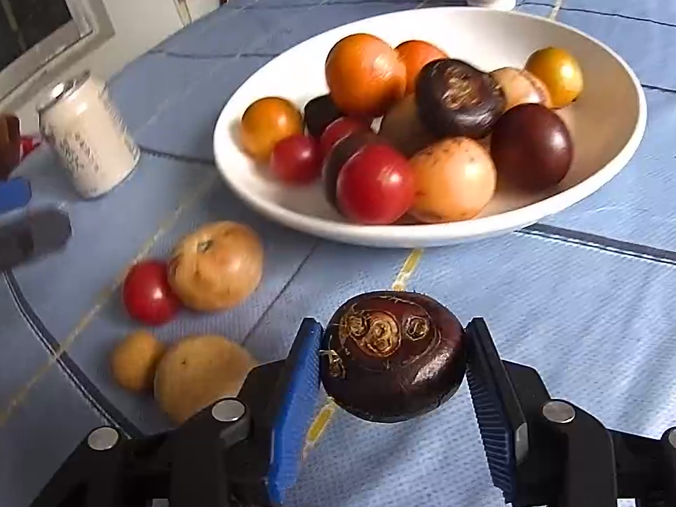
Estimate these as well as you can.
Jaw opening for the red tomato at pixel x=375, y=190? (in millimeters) 29 millimeters
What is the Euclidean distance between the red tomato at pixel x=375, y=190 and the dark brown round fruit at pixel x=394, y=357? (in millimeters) 66 millimeters
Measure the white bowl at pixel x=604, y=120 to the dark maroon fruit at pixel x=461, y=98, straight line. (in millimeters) 97 millimeters
